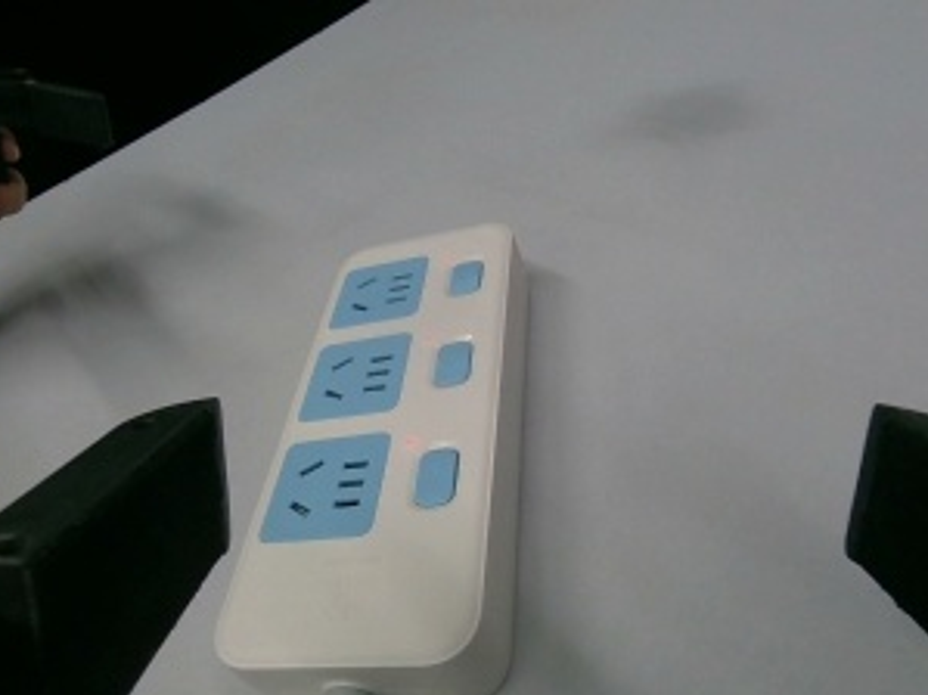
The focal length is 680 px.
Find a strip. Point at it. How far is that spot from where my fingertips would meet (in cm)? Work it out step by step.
Where the fingertips would meet: pixel (521, 411), depth: about 11.2 cm
Strip: pixel (392, 451), depth: about 19.2 cm
Ahead = object depth - fingertip depth = 19.2 - 11.2 = 8.0 cm
Right of the fingertips: about -3.0 cm
Down from the fingertips: about 1.6 cm
Straight-line distance = sqrt(ahead^2 + right^2 + down^2) = sqrt(8.0^2 + (-3.0)^2 + 1.6^2) = 8.7 cm
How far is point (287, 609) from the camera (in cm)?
16.6
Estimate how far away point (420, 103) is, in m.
0.428
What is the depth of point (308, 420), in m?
0.211
